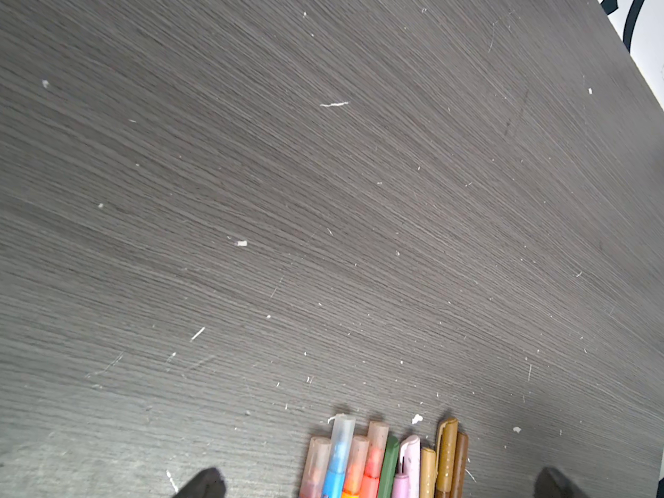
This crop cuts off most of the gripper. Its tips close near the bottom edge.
- Is the brown pen cap at (463, 437) still farther away than 23 cm along the line the tool tip is pointing? Answer yes or no.
- No
- Align with the brown pen cap at (463, 437): left or right? Tell me briefly.
- Right, judging by the image.
